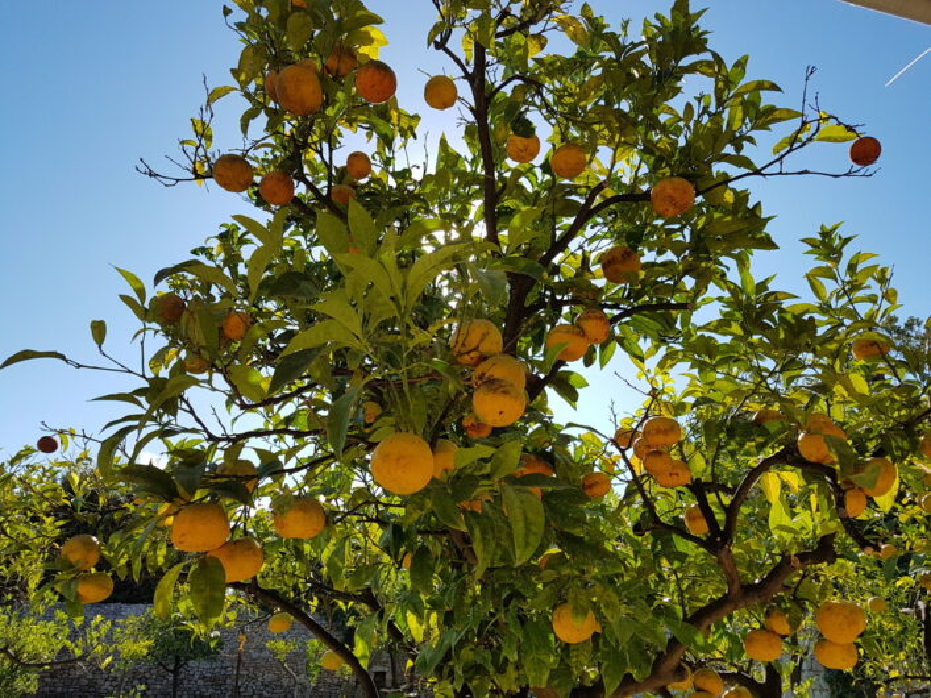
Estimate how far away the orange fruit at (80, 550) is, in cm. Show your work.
Opposite edges: (60, 554), (101, 554)
True size ≈ 6.6 cm
Size in pixels = 101 - 60 = 41 px
Focal length ≈ 630 px
Depth = focal length · true size / size in pixels = 630 · 6.6 / 41 = 101.4 cm
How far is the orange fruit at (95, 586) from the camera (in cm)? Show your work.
Opposite edges: (76, 588), (113, 588)
True size ≈ 5.8 cm
Size in pixels = 113 - 76 = 37 px
Depth = focal length · true size / size in pixels = 630 · 5.8 / 37 = 98.8 cm
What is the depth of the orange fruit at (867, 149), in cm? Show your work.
Opposite edges: (848, 151), (882, 151)
True size ≈ 7.0 cm
Size in pixels = 882 - 848 = 34 px
Depth = focal length · true size / size in pixels = 630 · 7.0 / 34 = 129.7 cm
